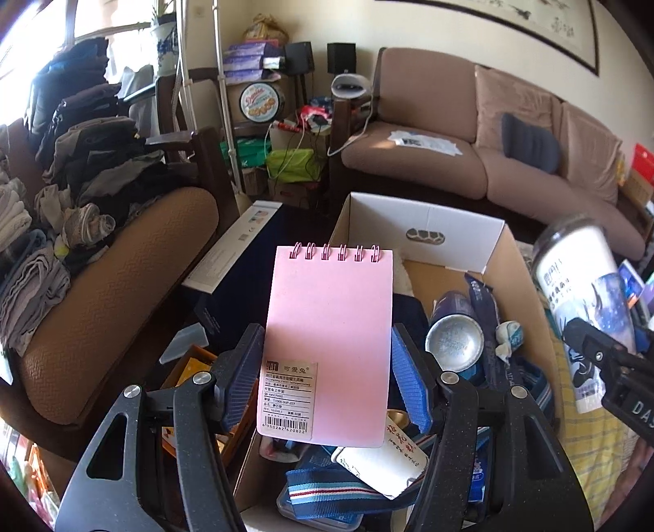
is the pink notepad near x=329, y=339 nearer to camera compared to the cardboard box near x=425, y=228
yes

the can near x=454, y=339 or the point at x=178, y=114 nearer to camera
the can near x=454, y=339

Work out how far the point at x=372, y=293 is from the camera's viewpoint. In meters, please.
0.125m

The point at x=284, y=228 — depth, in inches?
33.3in

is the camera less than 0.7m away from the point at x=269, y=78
no

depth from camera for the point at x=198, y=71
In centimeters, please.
63.8cm

